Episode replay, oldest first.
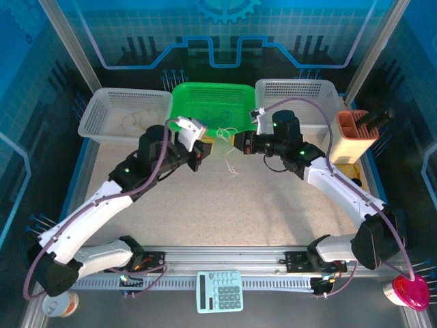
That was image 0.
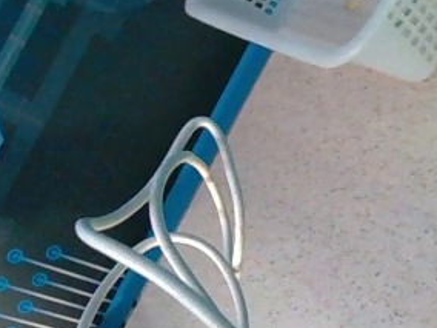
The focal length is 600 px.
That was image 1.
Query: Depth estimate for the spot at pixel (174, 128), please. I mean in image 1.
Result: Looking through the camera, the spot at pixel (174, 128) is about 76.4cm away.
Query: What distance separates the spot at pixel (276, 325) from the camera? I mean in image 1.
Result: The distance between the camera and the spot at pixel (276, 325) comes out to 50.4cm.
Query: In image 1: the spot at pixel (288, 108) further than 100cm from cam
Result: no
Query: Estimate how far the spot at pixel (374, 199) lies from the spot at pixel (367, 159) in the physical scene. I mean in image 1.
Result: The spot at pixel (367, 159) and the spot at pixel (374, 199) are 4.1cm apart.
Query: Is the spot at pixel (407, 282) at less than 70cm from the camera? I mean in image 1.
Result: yes
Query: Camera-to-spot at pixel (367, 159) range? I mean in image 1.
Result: The range from the camera to the spot at pixel (367, 159) is 49.7cm.
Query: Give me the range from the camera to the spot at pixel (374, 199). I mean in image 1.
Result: The distance between the lens and the spot at pixel (374, 199) is 47.2cm.
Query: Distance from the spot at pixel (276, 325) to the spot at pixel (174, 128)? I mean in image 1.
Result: Between the spot at pixel (174, 128) and the spot at pixel (276, 325), the distance is 33.2cm.
